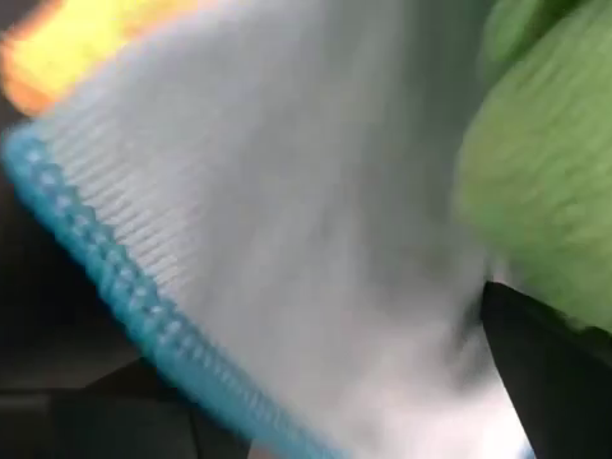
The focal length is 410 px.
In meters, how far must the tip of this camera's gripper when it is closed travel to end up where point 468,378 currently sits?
0.033

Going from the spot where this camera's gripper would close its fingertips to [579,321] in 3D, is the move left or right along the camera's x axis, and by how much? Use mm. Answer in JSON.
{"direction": "right", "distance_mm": 34}

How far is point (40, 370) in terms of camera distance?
9.5 cm

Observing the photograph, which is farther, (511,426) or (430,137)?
(511,426)

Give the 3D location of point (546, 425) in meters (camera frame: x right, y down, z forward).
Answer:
(0.047, 0.038, 0.075)

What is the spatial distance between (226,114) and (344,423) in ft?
0.236

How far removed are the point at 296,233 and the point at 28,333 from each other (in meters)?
0.062

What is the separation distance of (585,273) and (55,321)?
0.365 feet

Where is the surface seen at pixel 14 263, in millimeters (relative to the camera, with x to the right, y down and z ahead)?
(-59, 7, 88)

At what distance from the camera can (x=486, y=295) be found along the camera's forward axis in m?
0.101

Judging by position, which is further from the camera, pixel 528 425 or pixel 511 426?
pixel 511 426

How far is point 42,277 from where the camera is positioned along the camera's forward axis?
0.091 metres

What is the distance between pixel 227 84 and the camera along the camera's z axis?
0.244 ft

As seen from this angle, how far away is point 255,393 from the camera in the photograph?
0.081m

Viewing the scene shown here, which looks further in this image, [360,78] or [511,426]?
[511,426]

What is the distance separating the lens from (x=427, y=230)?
3.86 inches

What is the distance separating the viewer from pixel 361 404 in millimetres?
96

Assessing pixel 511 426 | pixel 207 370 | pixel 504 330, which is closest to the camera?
pixel 207 370

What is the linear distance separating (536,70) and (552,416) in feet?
0.214

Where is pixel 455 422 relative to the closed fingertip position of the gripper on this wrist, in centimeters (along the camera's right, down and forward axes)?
(2.4, 3.7, 0.8)

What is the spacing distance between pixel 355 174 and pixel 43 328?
0.245ft

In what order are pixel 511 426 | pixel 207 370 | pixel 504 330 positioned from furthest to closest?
pixel 511 426
pixel 504 330
pixel 207 370

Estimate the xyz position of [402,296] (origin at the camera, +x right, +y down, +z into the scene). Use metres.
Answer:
(0.023, 0.016, 0.098)

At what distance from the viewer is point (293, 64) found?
0.079 meters

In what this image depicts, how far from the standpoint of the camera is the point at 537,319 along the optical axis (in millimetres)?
78

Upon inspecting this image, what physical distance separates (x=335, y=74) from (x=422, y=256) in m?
0.047

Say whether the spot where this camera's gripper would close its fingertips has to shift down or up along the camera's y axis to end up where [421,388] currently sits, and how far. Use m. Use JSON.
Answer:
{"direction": "down", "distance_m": 0.022}
